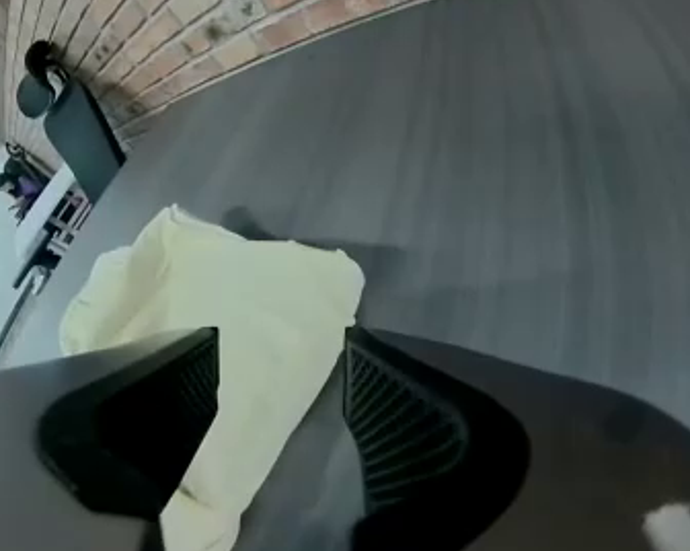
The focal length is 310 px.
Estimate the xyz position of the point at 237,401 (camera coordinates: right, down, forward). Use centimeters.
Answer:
(-6.1, 7.8, 18.2)

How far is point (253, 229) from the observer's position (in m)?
0.254

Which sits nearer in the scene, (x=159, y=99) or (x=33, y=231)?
(x=159, y=99)

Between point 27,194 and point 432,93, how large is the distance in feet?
12.480

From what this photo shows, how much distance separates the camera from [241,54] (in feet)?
1.374

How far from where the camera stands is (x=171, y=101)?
0.590m

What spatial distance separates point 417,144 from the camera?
0.692ft

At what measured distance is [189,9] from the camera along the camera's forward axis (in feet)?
1.110

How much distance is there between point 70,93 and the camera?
0.505 m

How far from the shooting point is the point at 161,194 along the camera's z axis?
1.227 ft

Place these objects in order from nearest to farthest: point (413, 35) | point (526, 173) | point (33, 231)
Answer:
1. point (526, 173)
2. point (413, 35)
3. point (33, 231)

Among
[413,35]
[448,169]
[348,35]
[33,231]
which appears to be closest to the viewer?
[448,169]

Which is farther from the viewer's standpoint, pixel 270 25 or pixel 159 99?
pixel 159 99

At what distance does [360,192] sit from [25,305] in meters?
4.375

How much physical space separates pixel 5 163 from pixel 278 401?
3.993 meters

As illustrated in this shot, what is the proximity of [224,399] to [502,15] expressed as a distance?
0.380 meters

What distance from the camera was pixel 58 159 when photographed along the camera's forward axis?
149.0 centimetres

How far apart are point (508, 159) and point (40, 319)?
2.279ft

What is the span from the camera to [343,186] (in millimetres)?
228

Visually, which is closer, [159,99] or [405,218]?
[405,218]

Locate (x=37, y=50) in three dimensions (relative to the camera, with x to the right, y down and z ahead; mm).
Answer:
(-793, -529, 414)

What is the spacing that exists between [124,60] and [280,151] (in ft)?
1.960

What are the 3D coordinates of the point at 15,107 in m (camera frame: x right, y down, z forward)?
(-1.772, -0.772, 0.927)
